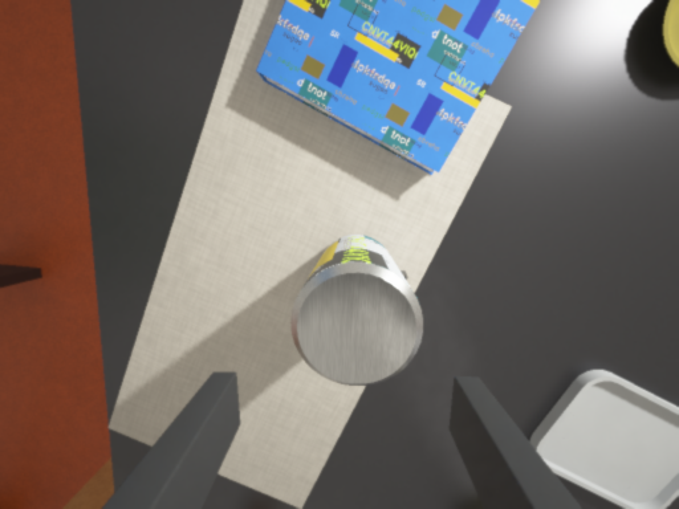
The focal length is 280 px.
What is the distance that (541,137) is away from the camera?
0.228 meters

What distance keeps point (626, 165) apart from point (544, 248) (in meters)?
0.088

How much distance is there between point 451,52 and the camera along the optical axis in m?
0.202

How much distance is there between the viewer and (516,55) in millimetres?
219

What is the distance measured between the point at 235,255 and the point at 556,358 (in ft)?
1.023

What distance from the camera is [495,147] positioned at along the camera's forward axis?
232 millimetres

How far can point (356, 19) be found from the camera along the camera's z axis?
20.2 centimetres

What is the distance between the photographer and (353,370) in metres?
0.142

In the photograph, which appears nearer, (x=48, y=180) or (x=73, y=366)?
(x=48, y=180)

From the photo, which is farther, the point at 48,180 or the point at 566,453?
the point at 48,180

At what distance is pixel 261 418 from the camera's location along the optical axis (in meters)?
0.292

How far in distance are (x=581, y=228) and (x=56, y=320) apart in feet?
6.398

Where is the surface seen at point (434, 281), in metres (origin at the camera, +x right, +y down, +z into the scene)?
(0.085, 0.024, 0.256)

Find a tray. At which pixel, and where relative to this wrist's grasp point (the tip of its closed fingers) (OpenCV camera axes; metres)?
(613, 442), offset (0.261, 0.129, 0.174)

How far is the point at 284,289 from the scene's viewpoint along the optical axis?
26.5 cm

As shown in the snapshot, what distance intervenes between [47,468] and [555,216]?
2.486 meters

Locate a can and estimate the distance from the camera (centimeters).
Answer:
[357, 314], 13.6 centimeters

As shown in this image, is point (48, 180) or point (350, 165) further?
point (48, 180)

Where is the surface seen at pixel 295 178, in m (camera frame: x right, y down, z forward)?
(-0.038, -0.066, 0.245)
